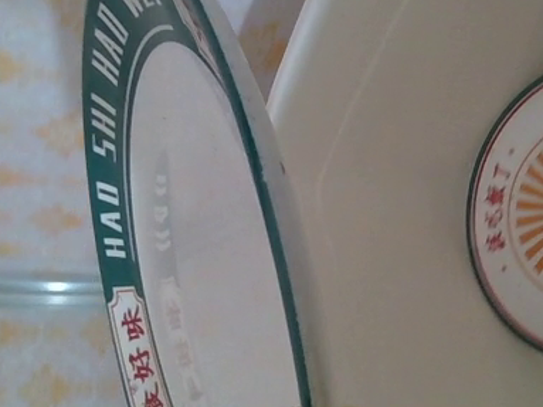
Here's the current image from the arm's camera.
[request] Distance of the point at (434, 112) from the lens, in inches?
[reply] 13.4
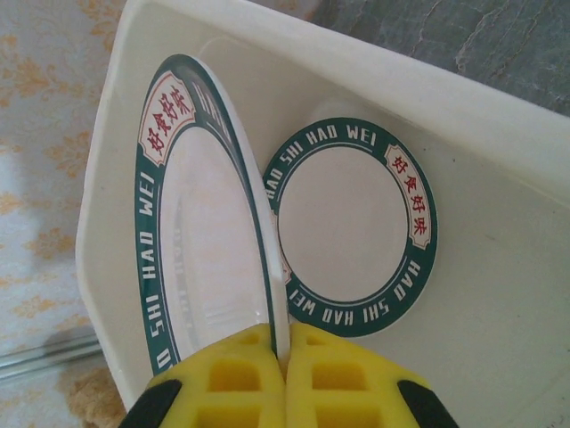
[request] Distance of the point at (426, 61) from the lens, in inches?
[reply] 10.3
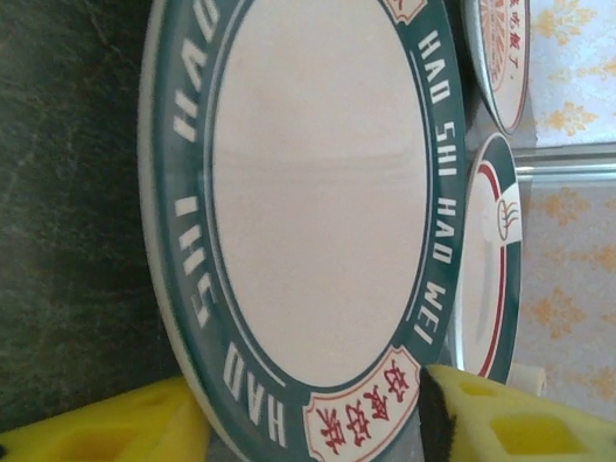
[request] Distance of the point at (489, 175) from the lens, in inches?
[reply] 12.0
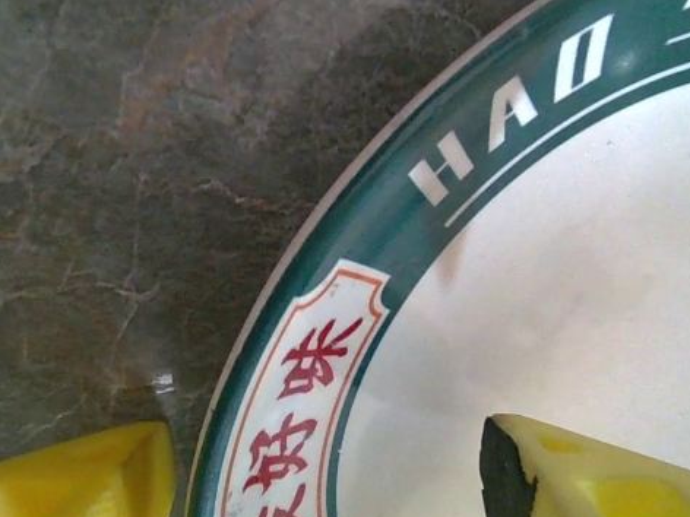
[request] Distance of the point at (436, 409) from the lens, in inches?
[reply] 3.8
